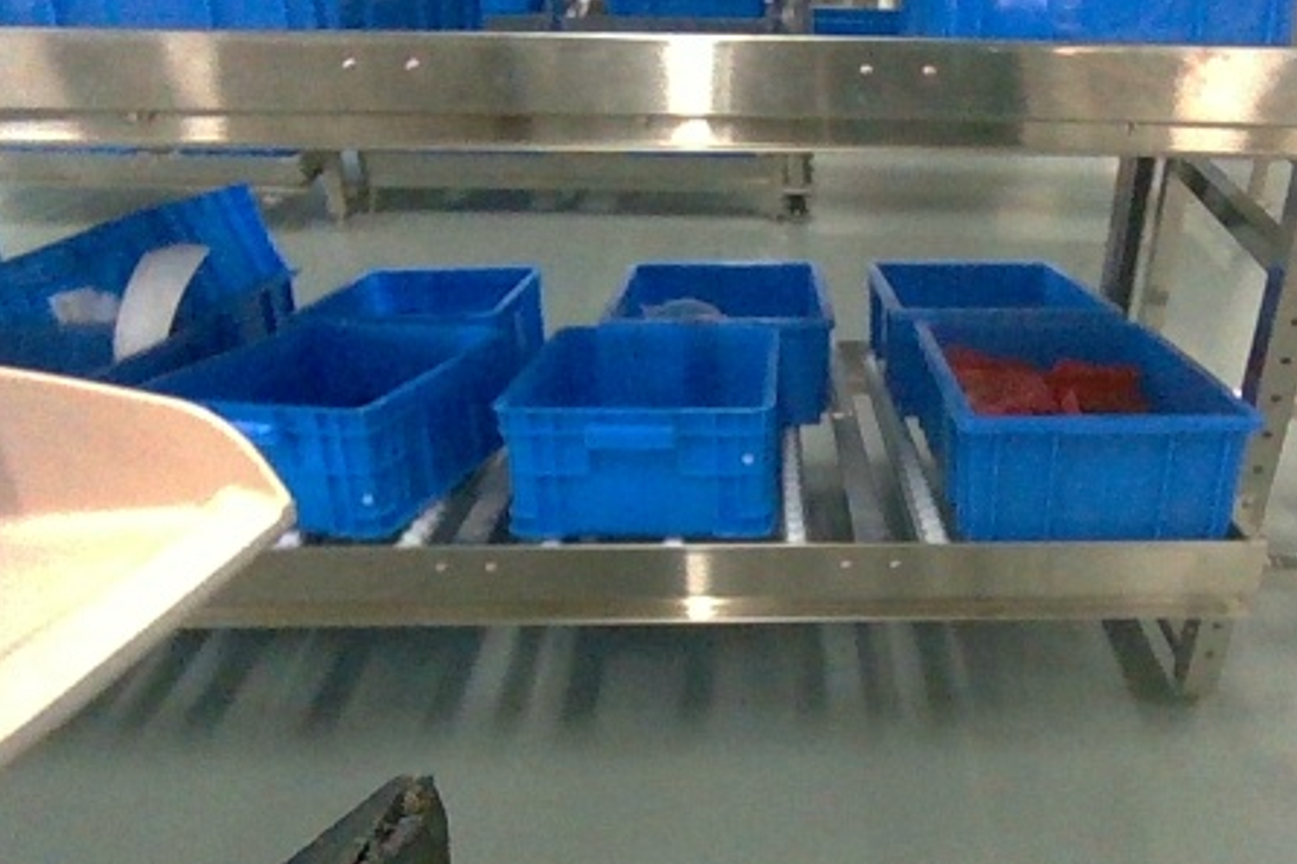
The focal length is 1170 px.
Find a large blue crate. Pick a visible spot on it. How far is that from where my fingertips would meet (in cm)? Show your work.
Where the fingertips would meet: at (913, 825), depth ≈ 10.1 cm
Large blue crate: at (644, 432), depth ≈ 131.1 cm
Ahead = object depth - fingertip depth = 131.1 - 10.1 = 121.0 cm
Right of the fingertips ≈ -19.7 cm
Down from the fingertips ≈ -17.0 cm
Straight-line distance = √(ahead² + right² + down²) = √(121.0² + (-19.7)² + (-17.0)²) = 123.8 cm
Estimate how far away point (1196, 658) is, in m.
1.633
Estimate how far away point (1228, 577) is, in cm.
138.2
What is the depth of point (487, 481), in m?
1.560
